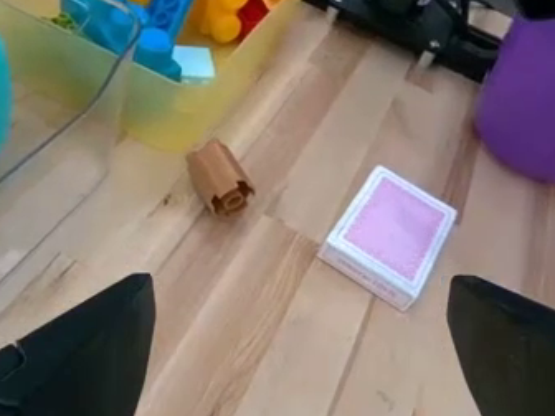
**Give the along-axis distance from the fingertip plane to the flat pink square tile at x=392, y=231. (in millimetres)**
235 millimetres

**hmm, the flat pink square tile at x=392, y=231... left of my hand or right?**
right

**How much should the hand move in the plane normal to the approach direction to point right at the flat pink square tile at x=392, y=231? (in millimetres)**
78 millimetres right, 81 millimetres down

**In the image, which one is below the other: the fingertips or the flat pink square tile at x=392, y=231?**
the fingertips

